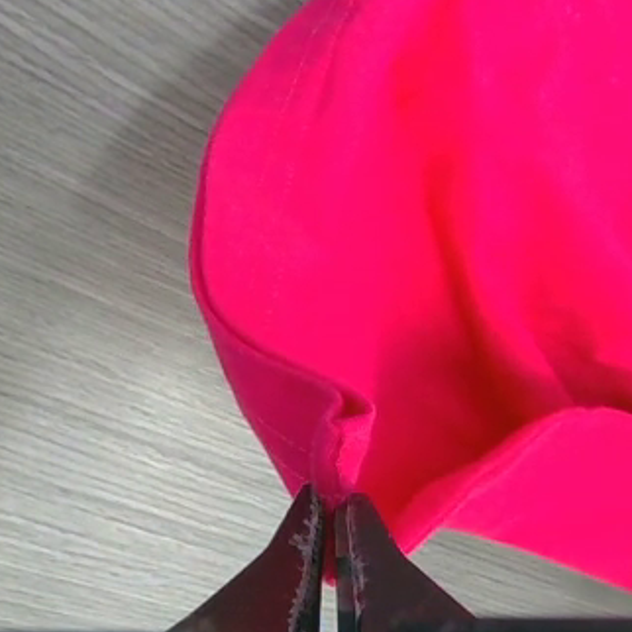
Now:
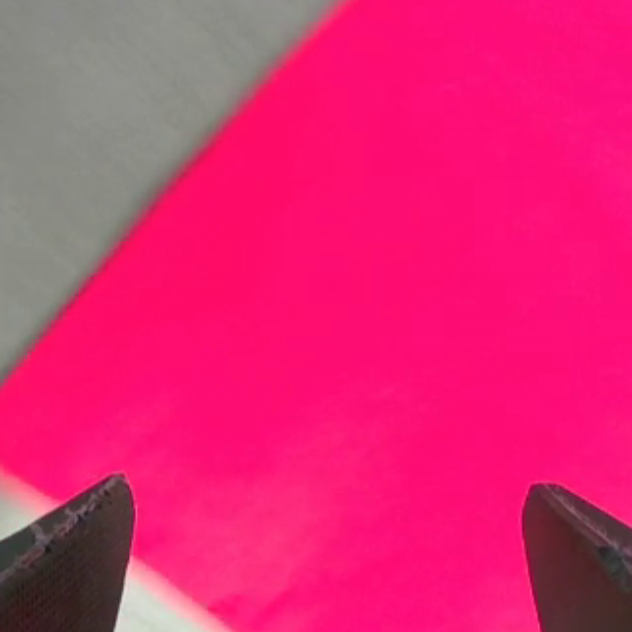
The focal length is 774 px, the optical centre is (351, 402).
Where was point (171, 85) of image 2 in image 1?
out of view
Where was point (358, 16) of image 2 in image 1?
out of view
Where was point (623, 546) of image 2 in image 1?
on the gripper
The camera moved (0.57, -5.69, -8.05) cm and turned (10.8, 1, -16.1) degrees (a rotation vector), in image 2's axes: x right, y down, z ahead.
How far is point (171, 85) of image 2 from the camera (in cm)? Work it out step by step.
Same point in image 1: out of view, so can't triangulate
Estimated depth ≈ 30.7 cm
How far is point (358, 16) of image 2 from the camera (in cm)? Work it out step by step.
Same point in image 1: out of view, so can't triangulate
Estimated depth ≈ 32.5 cm
